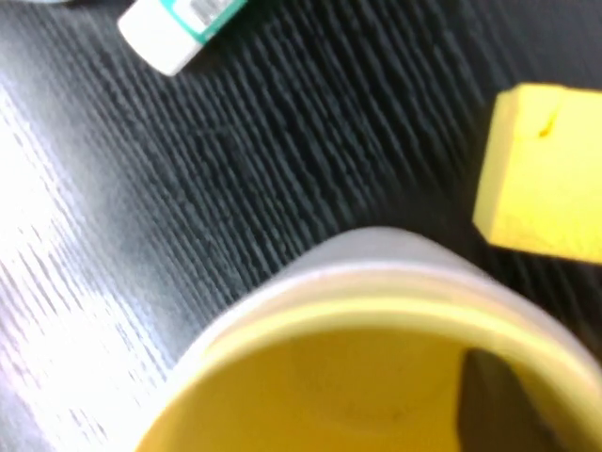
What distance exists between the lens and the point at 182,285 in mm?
211

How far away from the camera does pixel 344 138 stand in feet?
0.63

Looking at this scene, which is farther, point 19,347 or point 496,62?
point 19,347

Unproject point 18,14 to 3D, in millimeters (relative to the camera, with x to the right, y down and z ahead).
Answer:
(-98, -78, 203)

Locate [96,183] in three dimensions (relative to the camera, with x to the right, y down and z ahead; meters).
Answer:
(-0.072, -0.018, 0.209)

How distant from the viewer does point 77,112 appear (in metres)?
0.20

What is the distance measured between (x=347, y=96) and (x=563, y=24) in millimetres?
69

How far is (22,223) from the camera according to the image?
218 millimetres

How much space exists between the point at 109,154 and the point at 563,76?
153 millimetres

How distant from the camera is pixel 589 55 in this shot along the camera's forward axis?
6.91 inches

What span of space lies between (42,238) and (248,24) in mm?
111

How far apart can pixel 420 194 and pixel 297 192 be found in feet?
0.14

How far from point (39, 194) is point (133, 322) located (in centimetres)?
5.9

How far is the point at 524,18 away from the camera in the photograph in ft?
0.58

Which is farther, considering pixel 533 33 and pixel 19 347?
pixel 19 347

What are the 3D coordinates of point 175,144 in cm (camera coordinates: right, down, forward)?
(-4.2, -3.1, 20.2)

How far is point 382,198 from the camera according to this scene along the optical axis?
0.633ft

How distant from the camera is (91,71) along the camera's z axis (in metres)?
0.20

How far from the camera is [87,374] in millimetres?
224

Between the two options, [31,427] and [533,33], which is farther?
[31,427]
